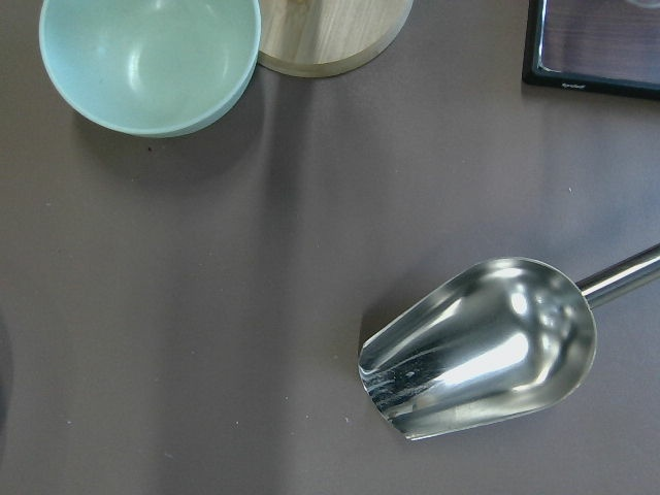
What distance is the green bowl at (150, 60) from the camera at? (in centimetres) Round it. 34 cm
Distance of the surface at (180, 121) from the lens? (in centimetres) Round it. 33 cm
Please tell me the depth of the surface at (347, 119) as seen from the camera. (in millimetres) 341 mm
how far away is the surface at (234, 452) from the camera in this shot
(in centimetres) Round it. 32 cm
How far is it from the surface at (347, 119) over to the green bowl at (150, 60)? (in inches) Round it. 6 in
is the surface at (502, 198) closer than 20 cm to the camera nope
